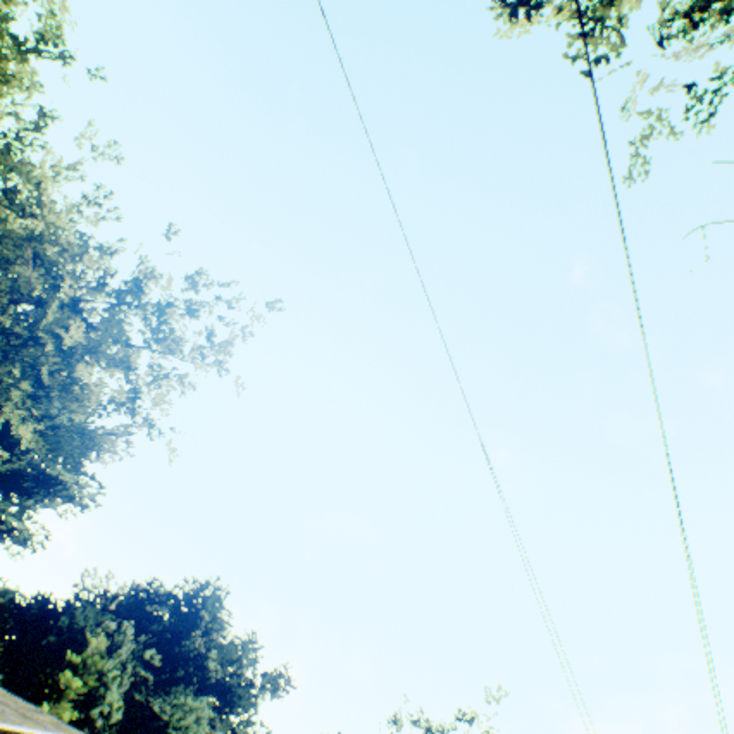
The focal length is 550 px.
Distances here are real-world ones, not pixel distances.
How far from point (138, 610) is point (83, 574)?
10301 millimetres

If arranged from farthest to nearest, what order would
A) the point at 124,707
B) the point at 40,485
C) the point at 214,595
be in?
1. the point at 214,595
2. the point at 124,707
3. the point at 40,485

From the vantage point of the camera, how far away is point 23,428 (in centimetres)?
1874

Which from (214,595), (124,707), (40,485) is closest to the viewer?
(40,485)

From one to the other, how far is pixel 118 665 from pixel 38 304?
4561 cm

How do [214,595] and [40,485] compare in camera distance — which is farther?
[214,595]

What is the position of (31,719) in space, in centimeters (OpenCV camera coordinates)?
(-1476, 1554, 2224)

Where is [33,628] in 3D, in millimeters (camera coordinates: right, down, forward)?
(-34367, 26981, 52845)

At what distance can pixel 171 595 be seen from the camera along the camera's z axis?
61456 mm

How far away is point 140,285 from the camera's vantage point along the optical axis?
20.0 m

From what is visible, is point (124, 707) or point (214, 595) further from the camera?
point (214, 595)

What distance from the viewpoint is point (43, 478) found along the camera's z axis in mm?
47897

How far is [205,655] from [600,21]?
64.4 m

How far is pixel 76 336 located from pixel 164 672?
51.5 meters

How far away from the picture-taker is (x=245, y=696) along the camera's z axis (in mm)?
56534

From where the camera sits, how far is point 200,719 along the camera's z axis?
48.8m

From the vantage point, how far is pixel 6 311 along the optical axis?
60.2ft

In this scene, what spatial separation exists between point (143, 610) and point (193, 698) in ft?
42.9

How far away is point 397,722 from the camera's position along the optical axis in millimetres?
38487

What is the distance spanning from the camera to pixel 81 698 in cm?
4817

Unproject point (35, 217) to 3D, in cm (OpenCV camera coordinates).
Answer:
(-1137, -499, 1874)

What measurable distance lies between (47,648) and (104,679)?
8052 millimetres
